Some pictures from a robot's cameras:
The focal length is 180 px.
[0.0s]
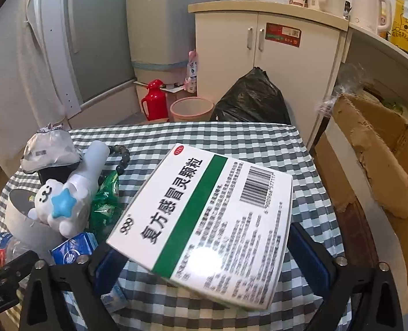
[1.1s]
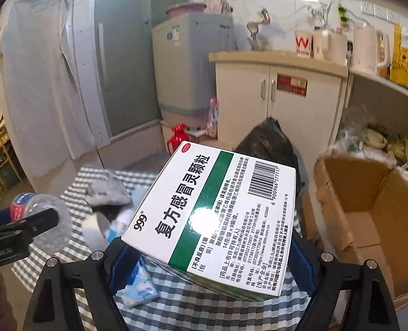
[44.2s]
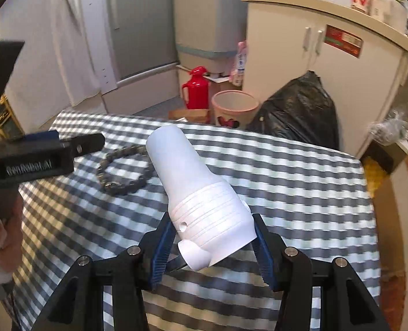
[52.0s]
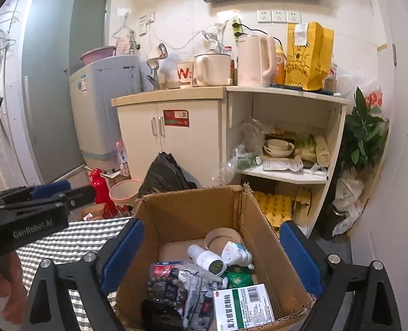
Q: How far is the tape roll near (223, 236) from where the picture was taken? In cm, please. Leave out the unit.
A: 41.3
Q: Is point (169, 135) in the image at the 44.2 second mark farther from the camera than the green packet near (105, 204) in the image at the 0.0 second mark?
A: no
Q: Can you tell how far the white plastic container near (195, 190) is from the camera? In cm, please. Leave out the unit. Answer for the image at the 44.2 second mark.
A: 10.1
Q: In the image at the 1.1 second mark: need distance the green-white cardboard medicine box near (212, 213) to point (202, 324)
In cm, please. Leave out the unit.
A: 19.3
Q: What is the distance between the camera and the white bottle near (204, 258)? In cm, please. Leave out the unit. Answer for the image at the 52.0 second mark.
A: 29.7
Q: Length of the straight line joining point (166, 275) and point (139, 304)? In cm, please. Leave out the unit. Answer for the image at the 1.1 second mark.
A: 6.2
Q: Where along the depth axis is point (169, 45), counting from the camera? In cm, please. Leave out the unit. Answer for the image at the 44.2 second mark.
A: 104.4
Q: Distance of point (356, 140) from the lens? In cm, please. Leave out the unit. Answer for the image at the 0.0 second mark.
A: 13.0
